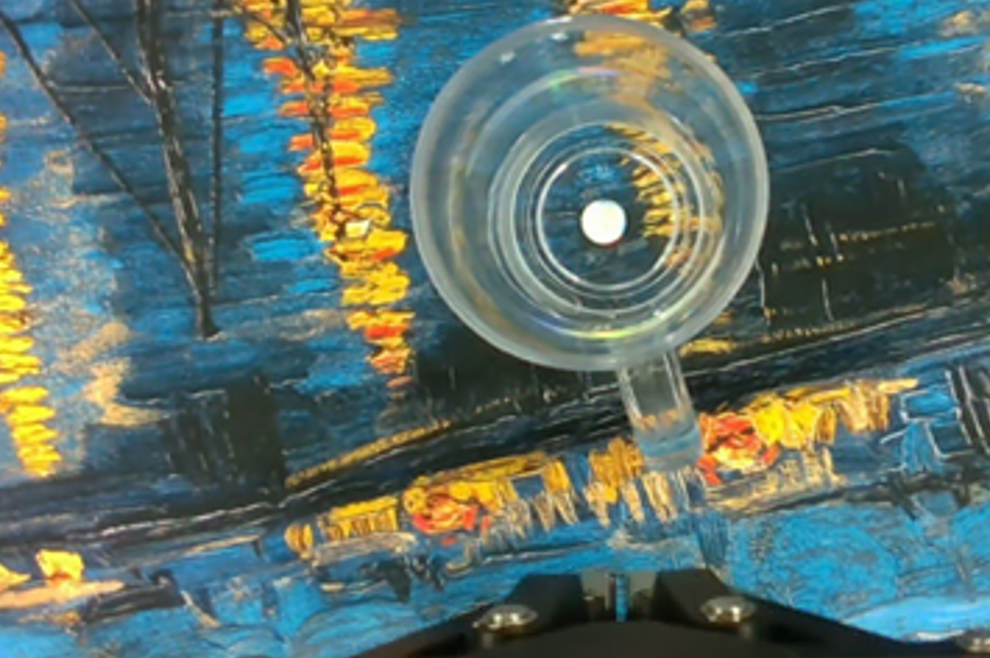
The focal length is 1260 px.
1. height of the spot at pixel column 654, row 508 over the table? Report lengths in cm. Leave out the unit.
0.0
